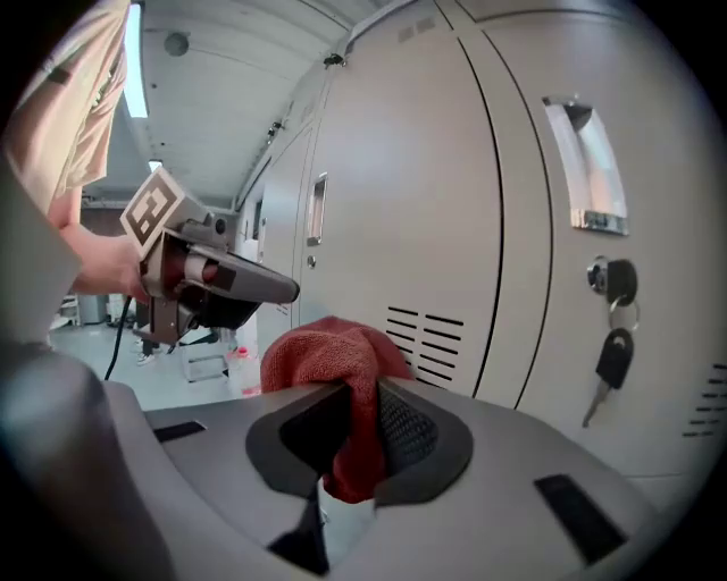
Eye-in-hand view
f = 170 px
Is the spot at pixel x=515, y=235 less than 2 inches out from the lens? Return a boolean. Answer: False
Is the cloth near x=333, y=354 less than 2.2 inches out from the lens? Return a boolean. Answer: False
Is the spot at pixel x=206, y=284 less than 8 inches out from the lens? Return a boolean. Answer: True
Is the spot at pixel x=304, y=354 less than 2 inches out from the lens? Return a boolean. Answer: False
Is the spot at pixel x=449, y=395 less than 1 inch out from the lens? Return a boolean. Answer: False
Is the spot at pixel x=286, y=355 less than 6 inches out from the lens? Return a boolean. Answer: True
